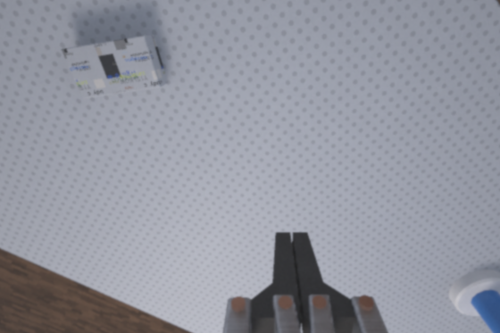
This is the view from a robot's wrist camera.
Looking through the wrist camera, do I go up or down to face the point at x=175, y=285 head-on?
Going by the hand-eye camera, the hand must shift toward the point at x=175, y=285 down.

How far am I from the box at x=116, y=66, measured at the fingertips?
The separation between the fingertips and the box measures 25.6 cm.

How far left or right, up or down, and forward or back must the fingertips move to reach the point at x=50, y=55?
To touch the point at x=50, y=55, the robot must shift its gripper 24.2 cm left, 6.6 cm up and 21.9 cm forward.

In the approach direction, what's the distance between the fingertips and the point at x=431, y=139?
The axial distance from the jaws to the point at x=431, y=139 is 21.9 cm.

